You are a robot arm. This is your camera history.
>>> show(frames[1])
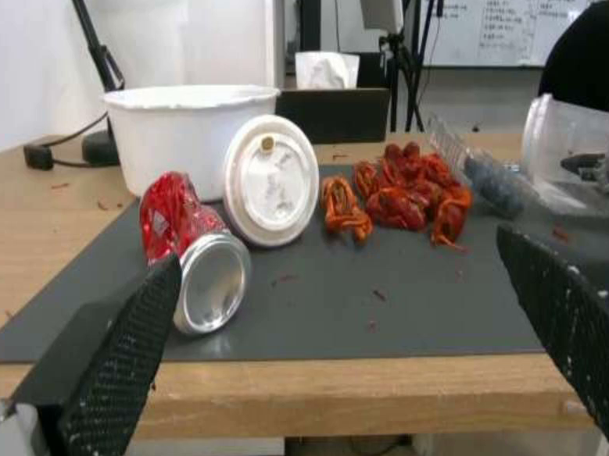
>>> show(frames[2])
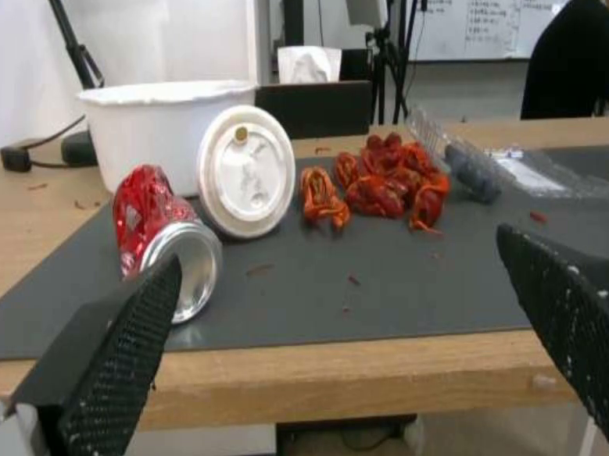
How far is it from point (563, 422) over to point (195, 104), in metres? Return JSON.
{"value_m": 1.404}
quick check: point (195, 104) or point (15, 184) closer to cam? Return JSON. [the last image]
{"value": "point (195, 104)"}
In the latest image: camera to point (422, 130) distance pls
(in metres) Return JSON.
{"value_m": 0.496}
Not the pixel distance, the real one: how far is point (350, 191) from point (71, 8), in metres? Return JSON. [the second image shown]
{"value_m": 0.690}
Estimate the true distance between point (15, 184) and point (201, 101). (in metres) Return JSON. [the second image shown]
{"value_m": 0.327}
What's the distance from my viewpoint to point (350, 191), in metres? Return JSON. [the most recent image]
{"value_m": 0.402}
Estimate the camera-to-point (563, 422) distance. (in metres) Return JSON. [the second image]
{"value_m": 1.248}
